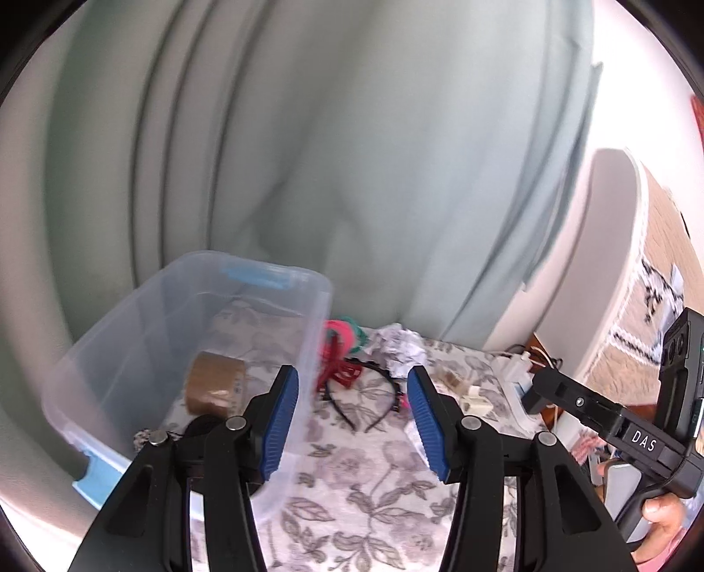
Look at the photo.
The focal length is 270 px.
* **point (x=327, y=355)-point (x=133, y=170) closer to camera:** Point (x=133, y=170).
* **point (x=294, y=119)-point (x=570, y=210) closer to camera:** Point (x=294, y=119).
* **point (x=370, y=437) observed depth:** 33 centimeters.
